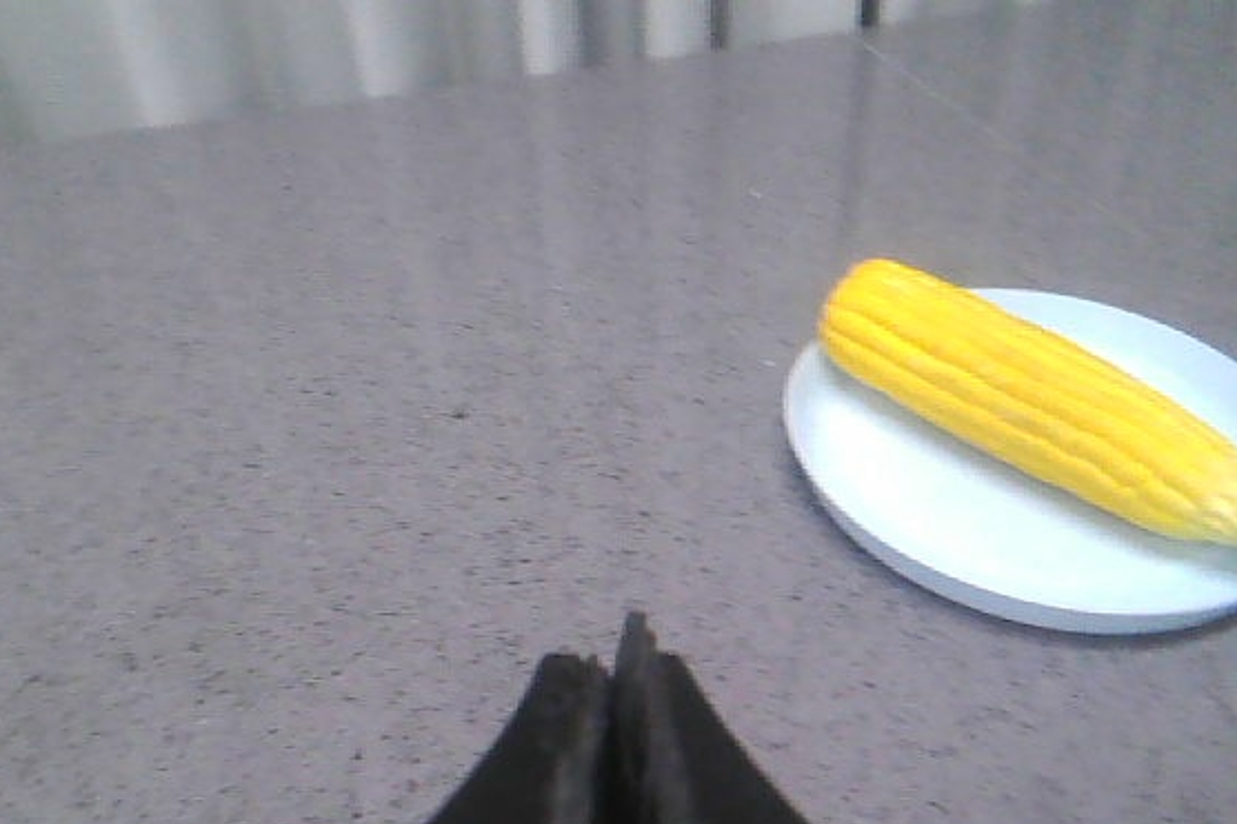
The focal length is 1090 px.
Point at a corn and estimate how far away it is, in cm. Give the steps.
Pixel: (1002, 383)
Edges: (1047, 481), (1108, 362)
Size in pixels = √((1108 − 1047)² + (481 − 362)²) = 134 px
Actual size ≈ 4.5 cm
Depth = focal length × actual size / size in pixels = 1090 × 4.5 / 134 = 36.6 cm
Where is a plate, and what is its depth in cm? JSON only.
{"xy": [1007, 545], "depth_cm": 37.2}
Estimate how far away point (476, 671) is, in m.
0.340
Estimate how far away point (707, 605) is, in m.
0.359
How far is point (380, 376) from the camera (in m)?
0.463
